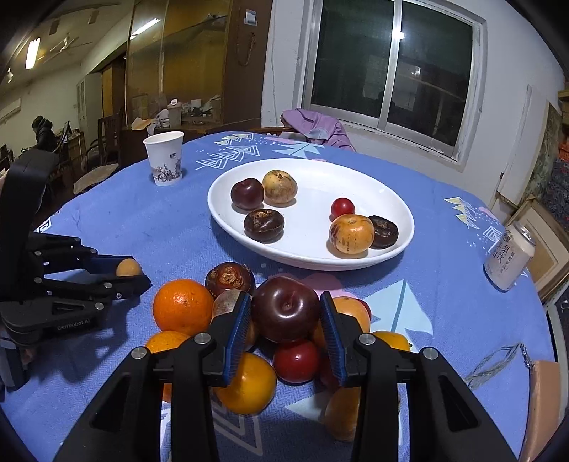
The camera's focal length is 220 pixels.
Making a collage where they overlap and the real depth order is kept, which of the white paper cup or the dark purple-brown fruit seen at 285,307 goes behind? the white paper cup
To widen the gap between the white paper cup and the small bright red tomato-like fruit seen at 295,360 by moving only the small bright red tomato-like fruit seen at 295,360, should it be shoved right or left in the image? right
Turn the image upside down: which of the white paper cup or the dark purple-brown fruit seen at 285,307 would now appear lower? the white paper cup
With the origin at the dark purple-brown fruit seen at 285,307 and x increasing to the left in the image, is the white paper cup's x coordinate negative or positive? positive
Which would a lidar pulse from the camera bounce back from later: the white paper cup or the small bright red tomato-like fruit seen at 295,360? the white paper cup
